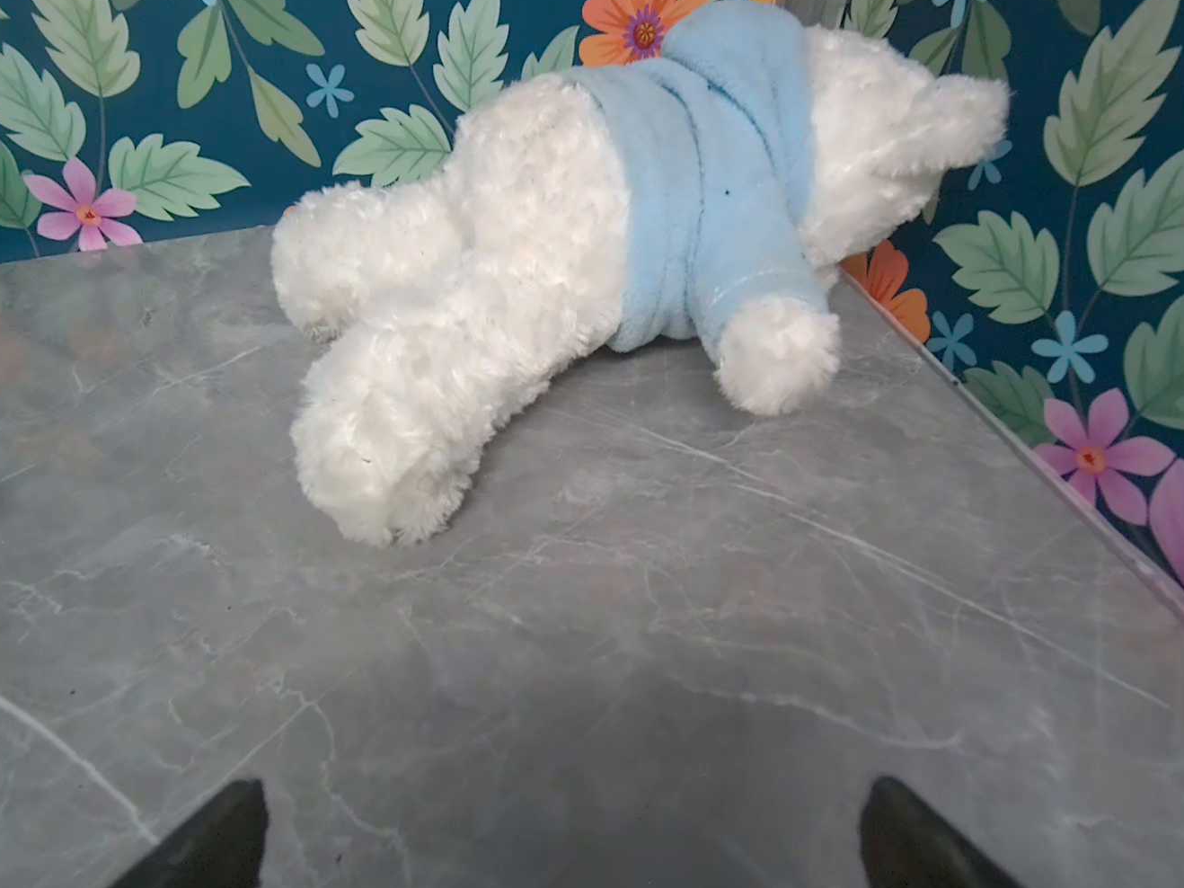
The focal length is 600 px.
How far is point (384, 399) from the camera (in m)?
0.197
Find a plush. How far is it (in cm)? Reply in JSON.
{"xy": [544, 270], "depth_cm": 21.6}
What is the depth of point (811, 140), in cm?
21.6
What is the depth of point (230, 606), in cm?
20.9
